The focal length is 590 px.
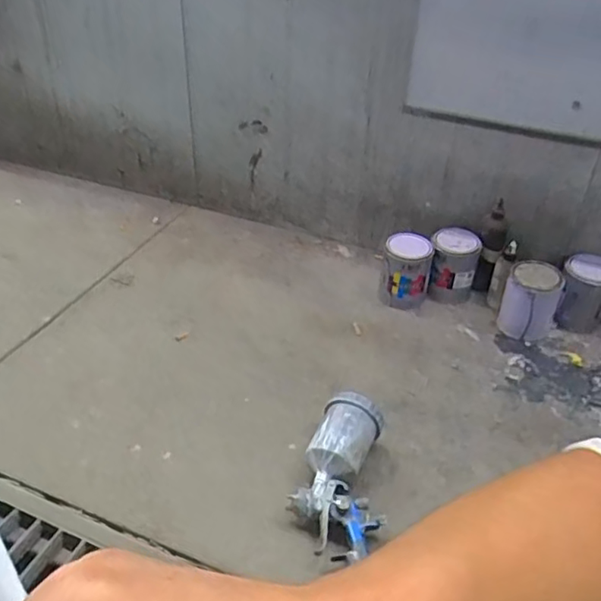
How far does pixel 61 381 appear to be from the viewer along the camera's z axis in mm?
1128

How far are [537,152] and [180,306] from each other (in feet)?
2.616

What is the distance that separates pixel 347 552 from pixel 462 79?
906mm

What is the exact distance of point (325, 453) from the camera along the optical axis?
917mm

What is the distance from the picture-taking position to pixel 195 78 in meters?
1.451

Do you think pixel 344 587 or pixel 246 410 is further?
pixel 246 410

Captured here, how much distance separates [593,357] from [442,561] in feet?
3.751

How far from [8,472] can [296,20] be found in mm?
1048

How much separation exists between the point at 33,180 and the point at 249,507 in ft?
4.274

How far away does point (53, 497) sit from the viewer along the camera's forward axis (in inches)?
36.28

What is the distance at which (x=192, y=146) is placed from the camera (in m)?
1.554

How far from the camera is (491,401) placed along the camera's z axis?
109.0 centimetres

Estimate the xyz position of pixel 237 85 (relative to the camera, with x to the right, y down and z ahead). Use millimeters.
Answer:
(-151, -518, 1430)

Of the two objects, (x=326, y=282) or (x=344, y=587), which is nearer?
(x=344, y=587)

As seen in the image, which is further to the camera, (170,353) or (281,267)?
(281,267)

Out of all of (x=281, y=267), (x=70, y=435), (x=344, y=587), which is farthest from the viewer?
(x=281, y=267)

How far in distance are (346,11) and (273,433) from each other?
87.0 centimetres

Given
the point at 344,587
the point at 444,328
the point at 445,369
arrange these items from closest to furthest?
the point at 344,587, the point at 445,369, the point at 444,328

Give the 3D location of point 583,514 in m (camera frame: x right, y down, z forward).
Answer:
(0.120, 0.091, 0.252)

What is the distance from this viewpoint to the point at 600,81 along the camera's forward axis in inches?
41.70

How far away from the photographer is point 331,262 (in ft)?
4.857

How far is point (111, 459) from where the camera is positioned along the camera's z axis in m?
0.986

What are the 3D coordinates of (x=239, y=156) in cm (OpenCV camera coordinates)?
(-15.6, -36.6, 151.4)
